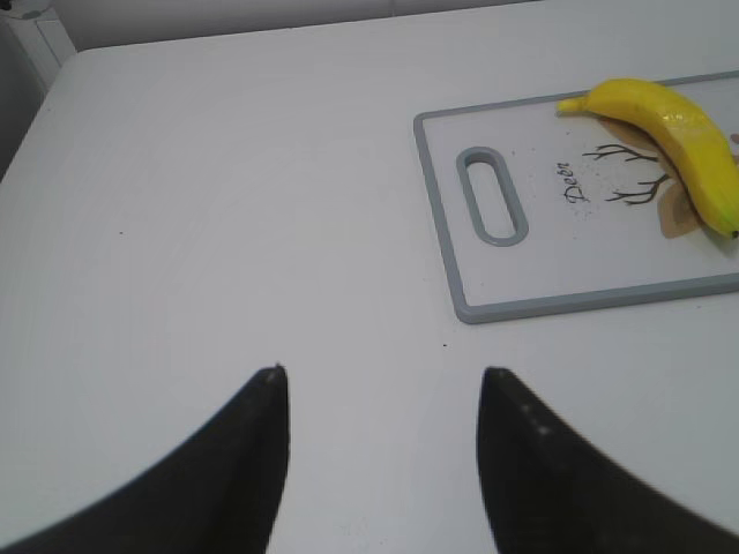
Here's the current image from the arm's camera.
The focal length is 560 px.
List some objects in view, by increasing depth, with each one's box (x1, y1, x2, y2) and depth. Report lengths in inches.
white gray cutting board: [415, 73, 739, 323]; 16.2 in
yellow banana: [558, 78, 739, 238]; 16.9 in

